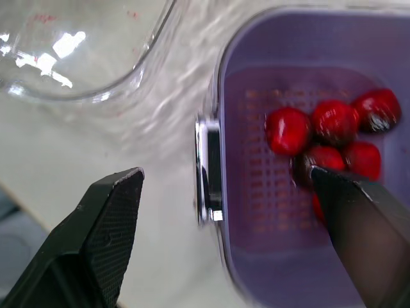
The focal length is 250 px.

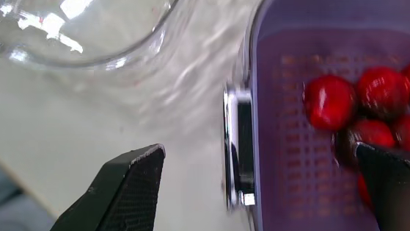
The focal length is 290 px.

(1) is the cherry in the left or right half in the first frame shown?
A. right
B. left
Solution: A. right
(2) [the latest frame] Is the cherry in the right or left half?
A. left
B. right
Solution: B. right
